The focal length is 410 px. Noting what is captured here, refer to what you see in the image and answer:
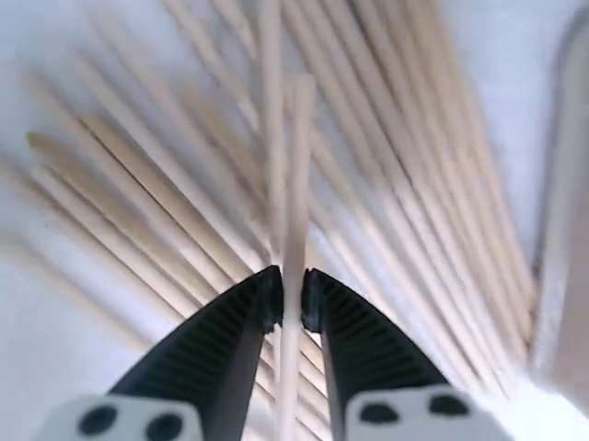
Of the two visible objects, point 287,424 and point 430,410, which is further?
point 287,424

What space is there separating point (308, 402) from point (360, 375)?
86 millimetres

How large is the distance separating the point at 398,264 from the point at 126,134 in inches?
4.12

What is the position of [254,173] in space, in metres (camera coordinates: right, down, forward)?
(-0.016, -0.016, 0.137)

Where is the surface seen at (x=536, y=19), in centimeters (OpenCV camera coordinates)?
(7.8, -6.8, 14.0)

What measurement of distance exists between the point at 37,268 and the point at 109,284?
0.023m

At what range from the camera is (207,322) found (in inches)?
4.12

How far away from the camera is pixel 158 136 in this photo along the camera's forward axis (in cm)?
13.1

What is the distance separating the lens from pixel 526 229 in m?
0.167

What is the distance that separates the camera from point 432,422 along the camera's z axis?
73 millimetres

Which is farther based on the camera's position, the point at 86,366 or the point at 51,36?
the point at 86,366

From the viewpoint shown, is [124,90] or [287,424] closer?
[124,90]

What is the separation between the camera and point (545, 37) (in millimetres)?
143

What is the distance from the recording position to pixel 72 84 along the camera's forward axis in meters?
0.122

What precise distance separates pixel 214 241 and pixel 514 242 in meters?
0.118

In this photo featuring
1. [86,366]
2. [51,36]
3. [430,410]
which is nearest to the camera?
[430,410]

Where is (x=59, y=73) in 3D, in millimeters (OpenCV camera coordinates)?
(-71, -43, 121)

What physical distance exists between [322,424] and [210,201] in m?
0.100

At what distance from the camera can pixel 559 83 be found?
149mm

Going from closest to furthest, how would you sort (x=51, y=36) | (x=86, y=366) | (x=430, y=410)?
1. (x=430, y=410)
2. (x=51, y=36)
3. (x=86, y=366)

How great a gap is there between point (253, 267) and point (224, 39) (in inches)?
2.94

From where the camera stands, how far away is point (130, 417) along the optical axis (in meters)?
0.073

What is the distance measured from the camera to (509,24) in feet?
0.456
